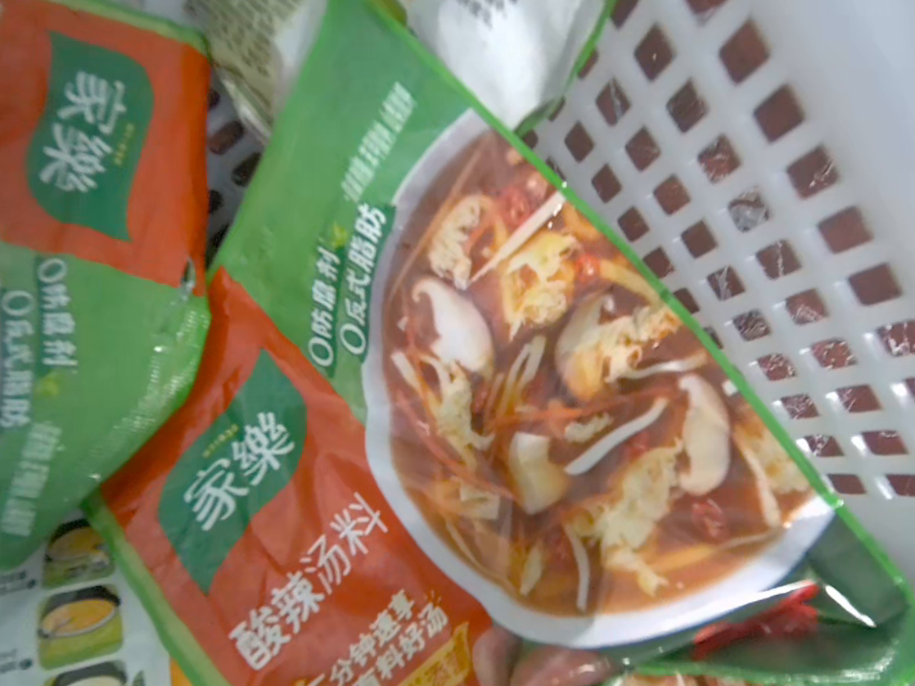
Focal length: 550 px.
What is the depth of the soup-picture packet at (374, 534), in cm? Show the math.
True span ≈ 13.2 cm
Endpoints: (196, 684), (666, 290)
Apparent span = √((666 - 196)² + (684 - 290)²) = 613 px
Distance = focal length · true span / apparent span = 550 · 13.2 / 613 = 11.8 cm
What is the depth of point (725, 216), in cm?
10.7
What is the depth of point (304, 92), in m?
0.117
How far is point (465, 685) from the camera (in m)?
0.116
